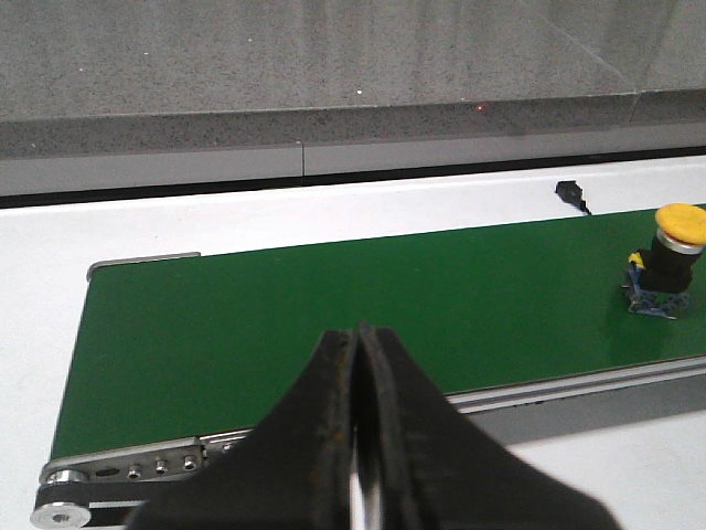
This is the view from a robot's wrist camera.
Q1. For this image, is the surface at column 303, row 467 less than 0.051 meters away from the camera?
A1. nope

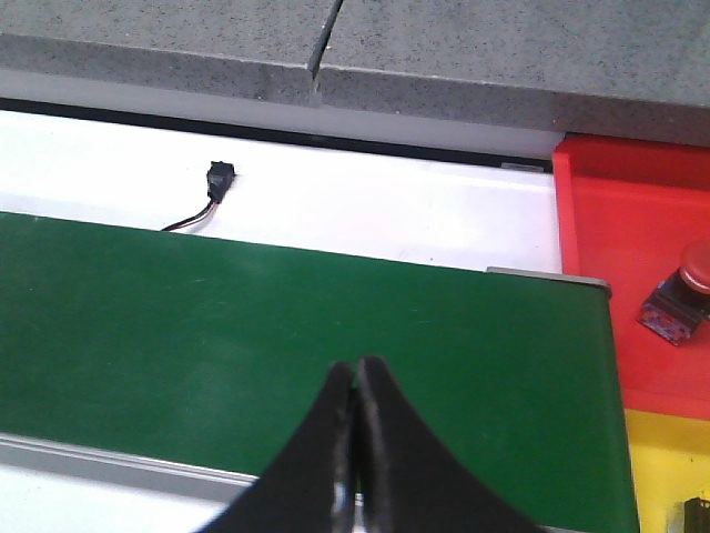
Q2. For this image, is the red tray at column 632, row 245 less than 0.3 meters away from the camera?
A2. nope

